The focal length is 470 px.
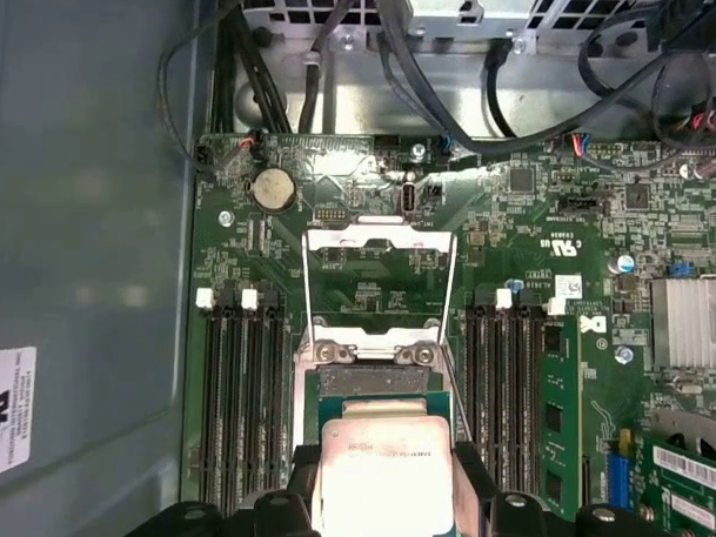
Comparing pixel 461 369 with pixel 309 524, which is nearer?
pixel 309 524

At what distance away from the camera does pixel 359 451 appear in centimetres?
14.8

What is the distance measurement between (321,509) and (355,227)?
9.8 centimetres

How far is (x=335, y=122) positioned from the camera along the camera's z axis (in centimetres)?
25.1

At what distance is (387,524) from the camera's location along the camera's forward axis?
144 millimetres

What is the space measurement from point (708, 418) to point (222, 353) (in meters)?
0.20

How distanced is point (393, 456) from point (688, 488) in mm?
118

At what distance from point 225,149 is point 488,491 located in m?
0.19

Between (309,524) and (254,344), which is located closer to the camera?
(309,524)

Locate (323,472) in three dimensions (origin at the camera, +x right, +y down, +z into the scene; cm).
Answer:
(-1.1, 6.4, 14.4)

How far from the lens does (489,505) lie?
0.11 metres

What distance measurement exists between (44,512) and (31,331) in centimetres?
5.2

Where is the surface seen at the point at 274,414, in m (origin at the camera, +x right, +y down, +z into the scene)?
(-0.039, 0.069, 0.219)

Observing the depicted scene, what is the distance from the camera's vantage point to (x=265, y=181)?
0.743 ft

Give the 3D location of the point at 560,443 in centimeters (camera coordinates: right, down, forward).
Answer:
(8.7, 7.5, 19.8)

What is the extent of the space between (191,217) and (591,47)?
0.769ft

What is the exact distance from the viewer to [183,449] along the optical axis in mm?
218

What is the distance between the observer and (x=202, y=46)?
0.781ft

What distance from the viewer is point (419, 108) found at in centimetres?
18.4

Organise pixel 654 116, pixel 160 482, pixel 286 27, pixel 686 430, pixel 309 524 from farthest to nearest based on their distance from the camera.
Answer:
pixel 286 27 > pixel 654 116 > pixel 160 482 > pixel 686 430 > pixel 309 524

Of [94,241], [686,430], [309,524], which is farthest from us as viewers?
[686,430]

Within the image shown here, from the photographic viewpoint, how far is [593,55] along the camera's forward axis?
0.26 metres

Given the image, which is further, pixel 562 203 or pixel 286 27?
pixel 286 27
